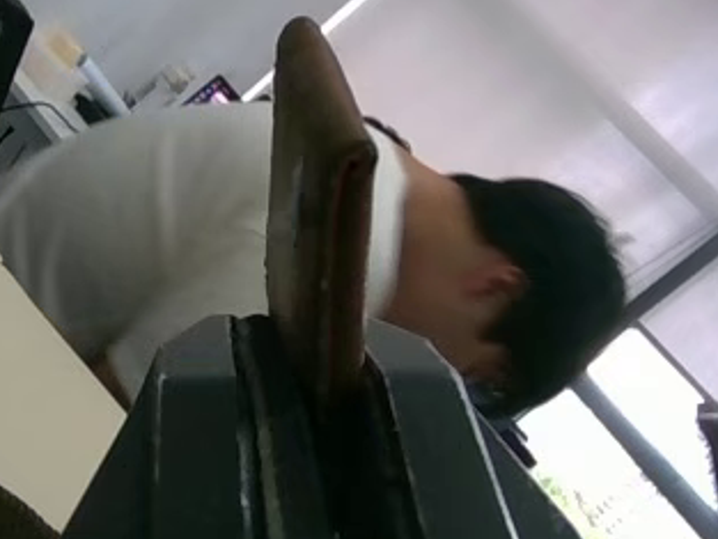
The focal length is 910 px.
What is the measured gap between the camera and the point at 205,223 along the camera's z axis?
2.708 ft

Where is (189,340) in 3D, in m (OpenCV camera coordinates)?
(-0.015, 0.006, 0.079)

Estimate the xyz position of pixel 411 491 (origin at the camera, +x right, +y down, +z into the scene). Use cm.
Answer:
(0.3, 1.5, 6.2)

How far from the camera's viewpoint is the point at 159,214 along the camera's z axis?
82.4 centimetres

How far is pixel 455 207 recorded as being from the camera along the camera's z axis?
0.88 m

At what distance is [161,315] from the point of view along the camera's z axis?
815 mm

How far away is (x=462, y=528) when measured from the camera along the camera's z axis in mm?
61

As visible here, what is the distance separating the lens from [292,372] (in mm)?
76

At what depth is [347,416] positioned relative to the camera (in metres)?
0.07

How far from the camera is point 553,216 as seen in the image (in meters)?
0.88

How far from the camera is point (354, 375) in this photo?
73 mm

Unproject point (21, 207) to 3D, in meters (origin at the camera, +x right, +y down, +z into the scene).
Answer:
(-0.321, -0.060, 0.832)

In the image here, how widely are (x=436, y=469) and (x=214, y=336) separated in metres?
0.03
